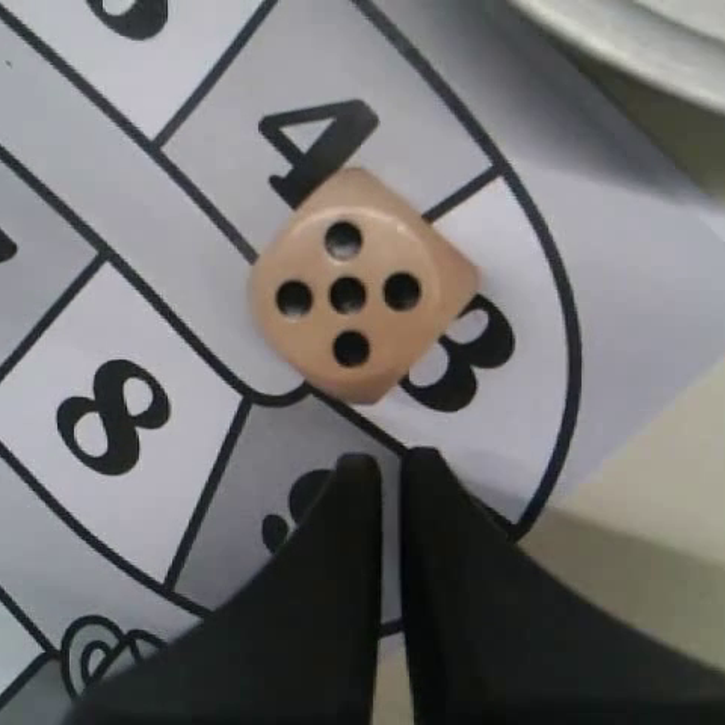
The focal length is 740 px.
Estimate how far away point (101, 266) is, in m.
0.142
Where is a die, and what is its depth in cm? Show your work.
Position in the image: (358, 286)
Edges: (287, 359), (420, 217)
Apparent size = sqrt((420 - 287)^2 + (359 - 217)^2) = 195 px
Physical size: about 2.9 cm
Distance from the camera = focal length * physical size / apparent size = 740 * 2.9 / 195 = 11.0 cm
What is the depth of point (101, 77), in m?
0.139
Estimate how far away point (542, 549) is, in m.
0.137
